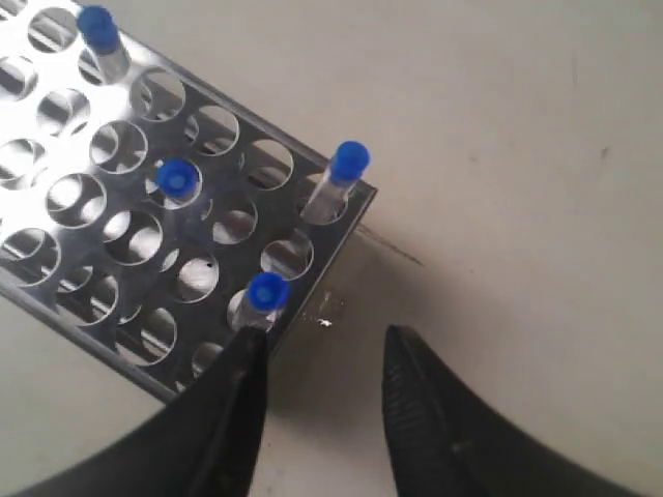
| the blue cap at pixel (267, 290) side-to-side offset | 1.8 cm left |
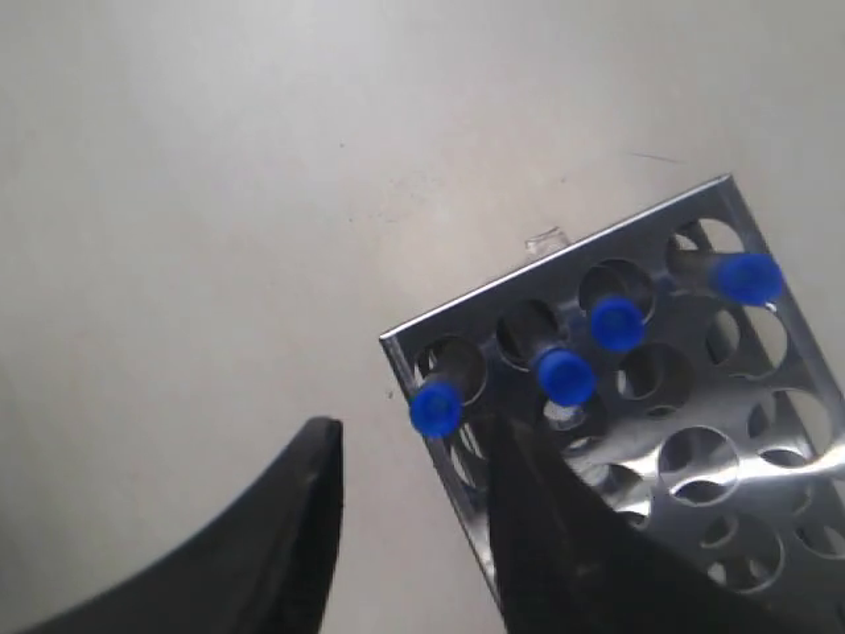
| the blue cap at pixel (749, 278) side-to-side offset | 7.4 cm right |
